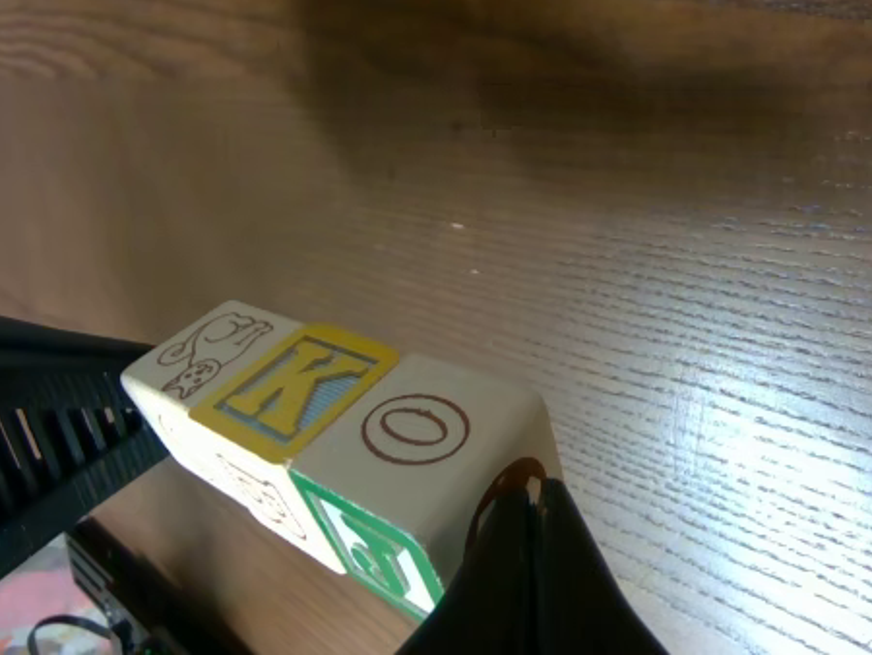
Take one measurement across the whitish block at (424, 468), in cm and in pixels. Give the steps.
Real span ≈ 4.1 cm
Opposite edges: (340, 558), (508, 381)
Span in pixels = √((508 - 340)² + (558 - 381)²) = 244 px
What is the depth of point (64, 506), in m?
0.143
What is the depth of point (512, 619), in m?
0.060
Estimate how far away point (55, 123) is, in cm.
41.8
